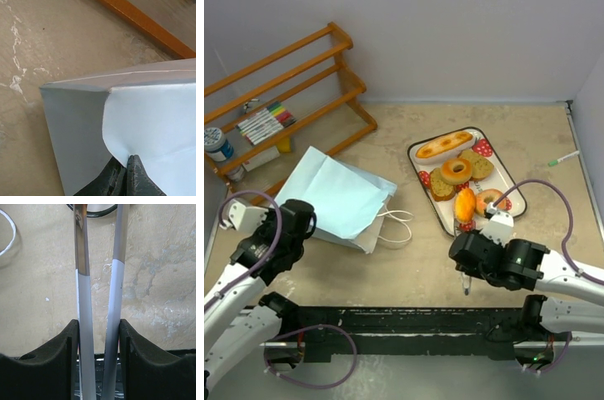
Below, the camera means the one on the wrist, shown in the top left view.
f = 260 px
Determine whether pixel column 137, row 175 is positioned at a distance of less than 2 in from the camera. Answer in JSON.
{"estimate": false}
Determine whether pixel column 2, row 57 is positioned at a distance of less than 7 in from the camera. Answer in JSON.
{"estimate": false}
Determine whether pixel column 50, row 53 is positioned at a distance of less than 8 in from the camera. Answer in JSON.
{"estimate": false}
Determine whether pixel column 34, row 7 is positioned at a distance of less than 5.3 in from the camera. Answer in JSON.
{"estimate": false}
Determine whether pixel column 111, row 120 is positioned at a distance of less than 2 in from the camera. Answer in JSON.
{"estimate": false}
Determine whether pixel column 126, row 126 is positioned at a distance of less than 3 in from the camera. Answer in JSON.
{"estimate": false}
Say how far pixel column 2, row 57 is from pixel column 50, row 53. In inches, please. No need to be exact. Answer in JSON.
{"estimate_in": 2}
